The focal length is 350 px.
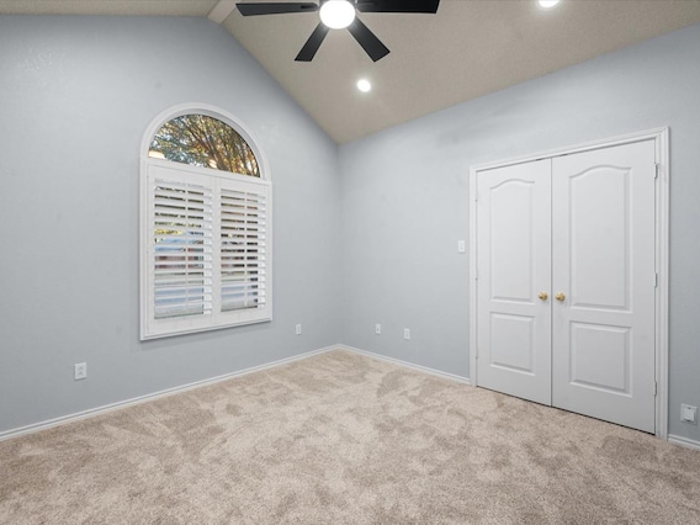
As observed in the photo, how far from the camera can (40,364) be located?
2.54 m

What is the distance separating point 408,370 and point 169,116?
3.51m

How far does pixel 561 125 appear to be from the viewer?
9.71ft

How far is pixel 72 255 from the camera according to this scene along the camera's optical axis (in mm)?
2683

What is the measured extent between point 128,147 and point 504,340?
374 cm

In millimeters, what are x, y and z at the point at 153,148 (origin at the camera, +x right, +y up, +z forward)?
(-1827, 1057, 3219)

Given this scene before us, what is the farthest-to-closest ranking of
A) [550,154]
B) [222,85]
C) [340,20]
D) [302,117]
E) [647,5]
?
[302,117], [222,85], [550,154], [647,5], [340,20]

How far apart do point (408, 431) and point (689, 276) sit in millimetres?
2168

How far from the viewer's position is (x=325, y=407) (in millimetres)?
2964

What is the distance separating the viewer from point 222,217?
3.54 metres

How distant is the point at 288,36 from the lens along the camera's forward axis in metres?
3.50

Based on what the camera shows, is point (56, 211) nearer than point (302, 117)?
Yes

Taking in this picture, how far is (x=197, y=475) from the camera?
6.66 ft

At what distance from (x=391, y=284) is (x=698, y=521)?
9.53 feet

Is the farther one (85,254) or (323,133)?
(323,133)

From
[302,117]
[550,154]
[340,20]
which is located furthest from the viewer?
[302,117]

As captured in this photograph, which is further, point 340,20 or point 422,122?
point 422,122

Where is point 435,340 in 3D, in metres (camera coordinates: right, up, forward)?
(0.90, -0.83, 3.78)

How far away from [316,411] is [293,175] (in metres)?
2.67

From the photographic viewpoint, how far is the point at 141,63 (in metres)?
3.04

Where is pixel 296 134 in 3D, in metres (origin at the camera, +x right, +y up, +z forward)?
(-0.66, 1.55, 4.27)

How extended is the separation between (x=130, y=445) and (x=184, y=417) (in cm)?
46

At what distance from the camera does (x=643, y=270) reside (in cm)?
260
